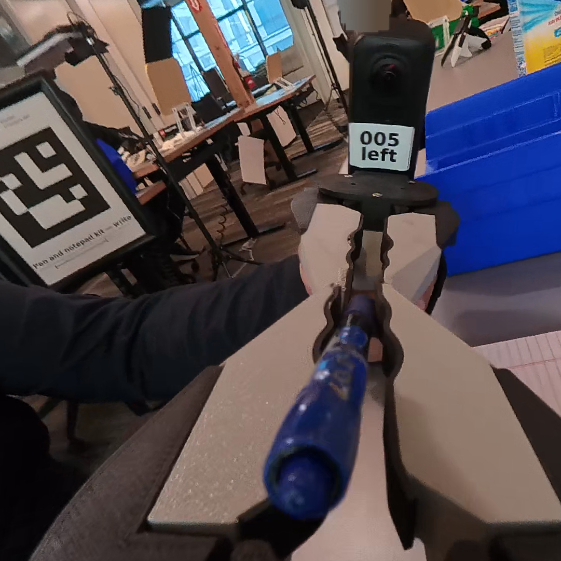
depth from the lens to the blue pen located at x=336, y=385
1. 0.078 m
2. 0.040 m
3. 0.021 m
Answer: 1
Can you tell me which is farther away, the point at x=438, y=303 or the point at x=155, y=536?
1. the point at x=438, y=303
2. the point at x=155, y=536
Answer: 1
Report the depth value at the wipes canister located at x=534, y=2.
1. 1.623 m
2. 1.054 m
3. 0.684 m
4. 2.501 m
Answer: 3
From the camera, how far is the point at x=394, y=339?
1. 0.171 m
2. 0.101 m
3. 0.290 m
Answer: 2
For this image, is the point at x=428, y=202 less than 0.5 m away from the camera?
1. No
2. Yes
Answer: 2
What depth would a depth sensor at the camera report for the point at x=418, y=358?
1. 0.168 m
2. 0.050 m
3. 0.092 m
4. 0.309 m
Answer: 3
